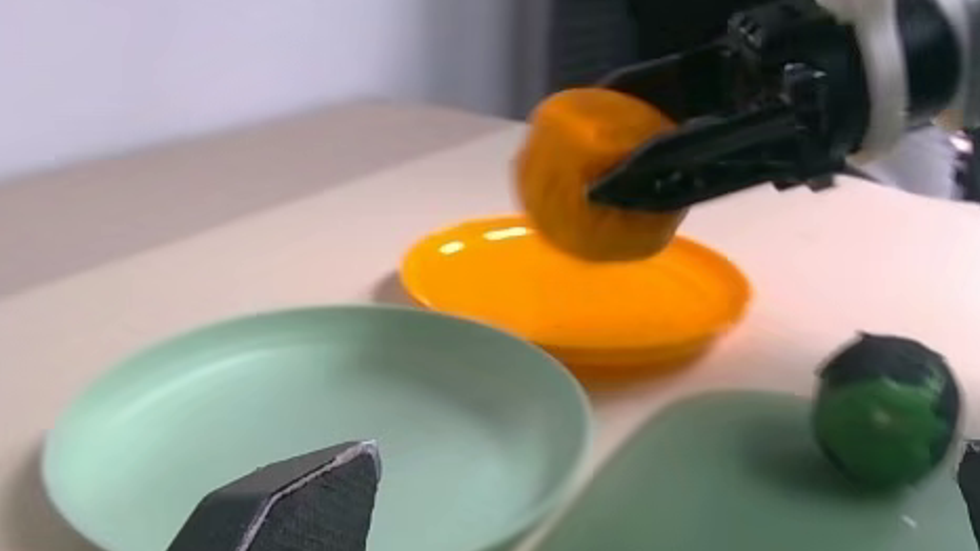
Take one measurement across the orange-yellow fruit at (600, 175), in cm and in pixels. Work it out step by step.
Actual span ≈ 6.6 cm
Edges: (600, 89), (600, 259)
Span in pixels = 259 − 89 = 170 px
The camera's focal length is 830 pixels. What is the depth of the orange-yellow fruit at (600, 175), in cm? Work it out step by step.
Depth = focal length × actual span / span in pixels = 830 × 6.6 / 170 = 32.2 cm
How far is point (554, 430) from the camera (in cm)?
33.5
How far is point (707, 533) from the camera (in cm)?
30.0
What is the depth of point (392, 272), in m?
0.501
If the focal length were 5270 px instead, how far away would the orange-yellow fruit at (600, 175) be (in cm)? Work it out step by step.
Depth = focal length × actual span / span in pixels = 5270 × 6.6 / 170 = 204.6 cm
